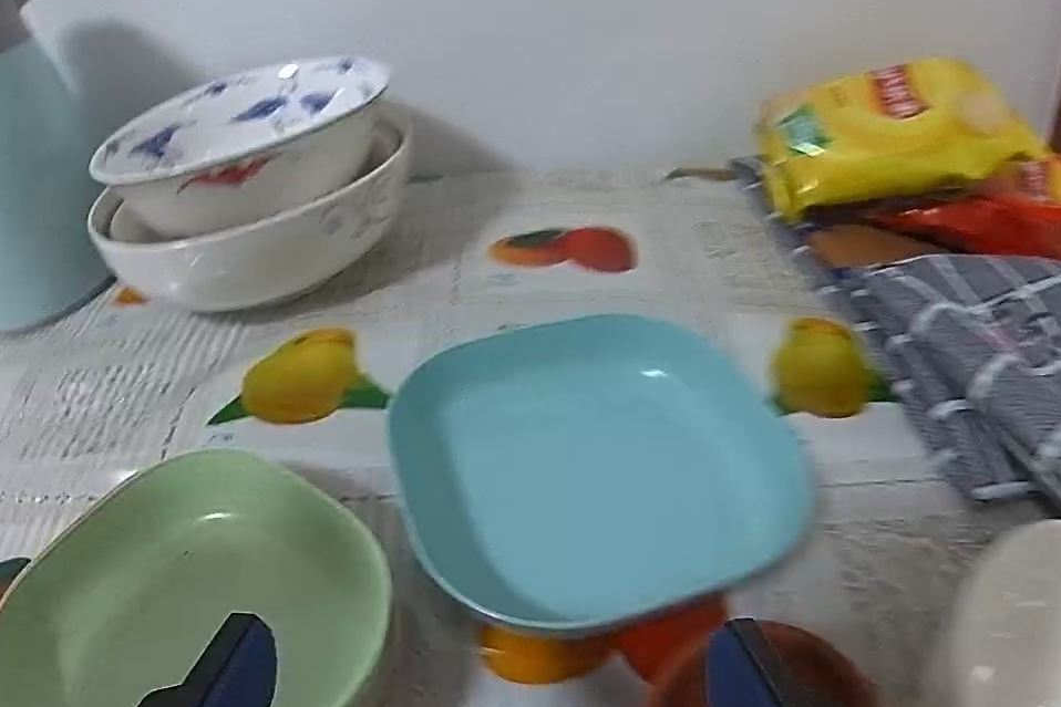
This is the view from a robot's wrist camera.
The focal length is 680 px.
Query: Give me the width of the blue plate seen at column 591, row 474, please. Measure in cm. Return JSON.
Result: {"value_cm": 14.3}
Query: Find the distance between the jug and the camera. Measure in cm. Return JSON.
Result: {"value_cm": 30.1}
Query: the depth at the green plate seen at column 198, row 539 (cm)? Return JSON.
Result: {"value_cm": 24.3}
